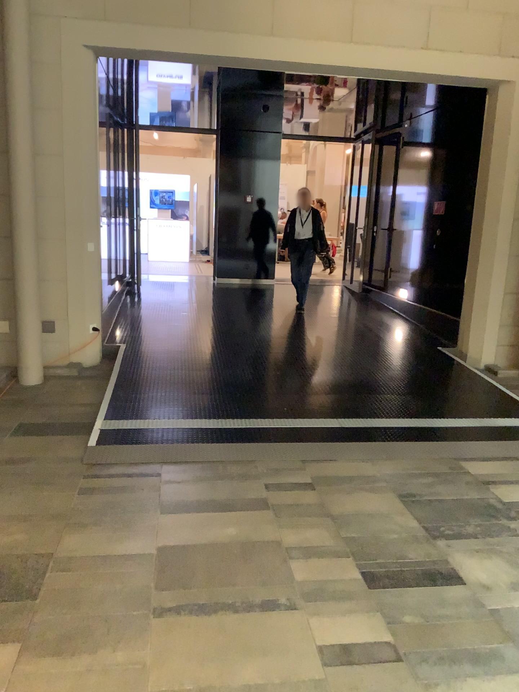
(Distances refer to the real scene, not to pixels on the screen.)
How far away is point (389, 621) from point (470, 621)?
33 cm

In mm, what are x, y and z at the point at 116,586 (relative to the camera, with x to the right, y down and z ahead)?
(-600, 1008, 2404)

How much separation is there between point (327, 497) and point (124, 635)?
1457 mm

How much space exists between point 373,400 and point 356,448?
0.92 metres

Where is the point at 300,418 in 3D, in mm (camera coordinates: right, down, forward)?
(302, 574, 4430)

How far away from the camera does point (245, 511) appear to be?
3.08m

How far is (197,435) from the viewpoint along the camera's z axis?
408 cm

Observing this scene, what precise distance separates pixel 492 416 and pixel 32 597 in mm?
3643

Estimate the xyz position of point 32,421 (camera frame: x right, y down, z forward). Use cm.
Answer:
(-167, 57, 424)

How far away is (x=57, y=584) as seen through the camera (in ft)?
7.91

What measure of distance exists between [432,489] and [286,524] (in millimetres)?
1007

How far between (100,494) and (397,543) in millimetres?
1602

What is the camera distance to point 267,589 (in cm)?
243

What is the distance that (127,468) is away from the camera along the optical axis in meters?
3.55

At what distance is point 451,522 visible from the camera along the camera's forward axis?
10.0ft

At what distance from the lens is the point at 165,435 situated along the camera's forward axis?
159 inches

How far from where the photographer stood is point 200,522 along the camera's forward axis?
2949mm

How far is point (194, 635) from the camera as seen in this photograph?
215 cm
